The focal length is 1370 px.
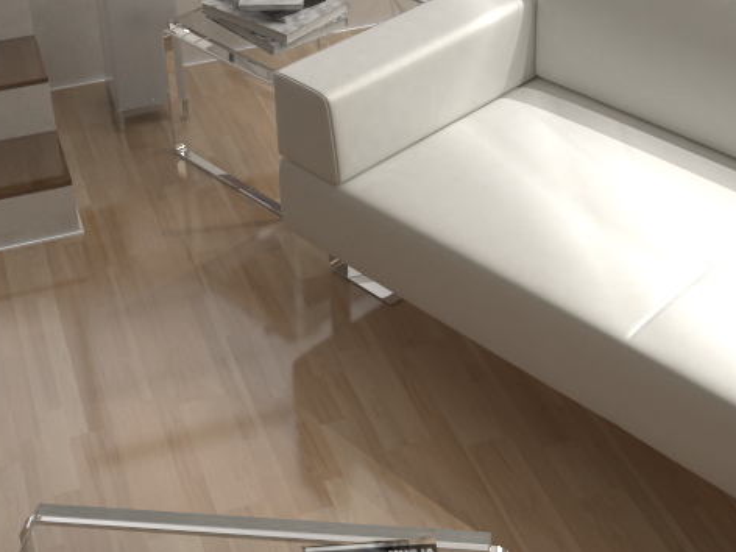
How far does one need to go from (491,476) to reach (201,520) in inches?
25.4

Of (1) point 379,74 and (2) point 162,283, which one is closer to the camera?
(1) point 379,74

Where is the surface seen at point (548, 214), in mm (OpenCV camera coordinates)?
(342, -119, 2616)

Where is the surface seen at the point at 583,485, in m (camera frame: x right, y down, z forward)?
(0.40, 0.38, 2.61)

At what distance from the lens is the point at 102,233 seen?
3293mm

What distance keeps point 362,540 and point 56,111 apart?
2004mm

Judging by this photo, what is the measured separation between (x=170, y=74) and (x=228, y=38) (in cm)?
27

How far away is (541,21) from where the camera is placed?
299 centimetres

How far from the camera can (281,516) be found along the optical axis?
2562 mm

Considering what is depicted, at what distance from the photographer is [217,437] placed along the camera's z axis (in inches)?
107

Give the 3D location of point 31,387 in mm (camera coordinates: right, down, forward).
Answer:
(-697, 228, 2854)

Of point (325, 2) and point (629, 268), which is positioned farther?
point (325, 2)

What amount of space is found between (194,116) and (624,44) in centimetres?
135

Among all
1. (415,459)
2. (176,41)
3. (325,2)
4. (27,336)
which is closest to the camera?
(415,459)

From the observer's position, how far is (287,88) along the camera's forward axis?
2715 mm

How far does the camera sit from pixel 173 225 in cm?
331

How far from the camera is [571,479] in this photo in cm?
262

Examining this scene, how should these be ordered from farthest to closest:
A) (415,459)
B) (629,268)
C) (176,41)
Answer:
(176,41) → (415,459) → (629,268)

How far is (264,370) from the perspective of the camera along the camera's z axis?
288cm

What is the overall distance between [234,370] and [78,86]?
1362mm

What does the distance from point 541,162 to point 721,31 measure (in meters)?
0.44

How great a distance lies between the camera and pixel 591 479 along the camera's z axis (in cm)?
262

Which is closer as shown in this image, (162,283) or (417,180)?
(417,180)
